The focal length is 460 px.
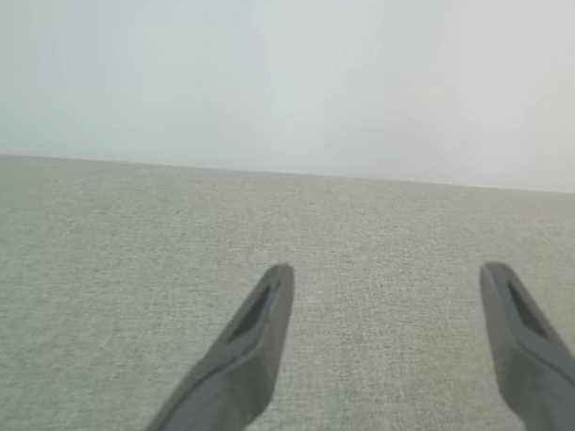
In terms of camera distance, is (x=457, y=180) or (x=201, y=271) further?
(x=457, y=180)

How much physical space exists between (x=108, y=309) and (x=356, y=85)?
0.39 meters

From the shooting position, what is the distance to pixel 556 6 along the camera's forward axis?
0.49 metres

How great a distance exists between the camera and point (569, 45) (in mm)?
507

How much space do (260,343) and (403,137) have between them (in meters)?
0.51

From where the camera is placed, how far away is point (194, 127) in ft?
1.82

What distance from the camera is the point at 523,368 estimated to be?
0.07 meters

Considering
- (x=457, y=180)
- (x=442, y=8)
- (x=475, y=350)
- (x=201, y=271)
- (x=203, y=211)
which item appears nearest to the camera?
(x=475, y=350)

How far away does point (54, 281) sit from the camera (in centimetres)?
25.4

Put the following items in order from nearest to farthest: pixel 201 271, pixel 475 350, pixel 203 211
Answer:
1. pixel 475 350
2. pixel 201 271
3. pixel 203 211

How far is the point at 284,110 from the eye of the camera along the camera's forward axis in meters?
0.55

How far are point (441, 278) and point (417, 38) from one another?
34.7 cm

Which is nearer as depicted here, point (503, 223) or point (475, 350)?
point (475, 350)

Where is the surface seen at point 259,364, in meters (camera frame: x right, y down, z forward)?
(-0.005, 0.027, 0.083)

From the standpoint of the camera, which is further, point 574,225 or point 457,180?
point 457,180

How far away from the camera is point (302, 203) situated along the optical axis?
0.34 m

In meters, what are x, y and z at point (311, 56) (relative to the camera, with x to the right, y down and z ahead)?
(0.028, -0.173, 0.520)

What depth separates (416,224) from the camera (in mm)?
320

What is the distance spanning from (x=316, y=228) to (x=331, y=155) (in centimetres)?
27.9

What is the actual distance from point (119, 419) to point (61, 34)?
443 millimetres

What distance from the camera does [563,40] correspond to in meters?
0.50

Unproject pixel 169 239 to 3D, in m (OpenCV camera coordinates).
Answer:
(-0.068, 0.015, 0.290)

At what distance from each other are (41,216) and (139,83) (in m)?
0.26
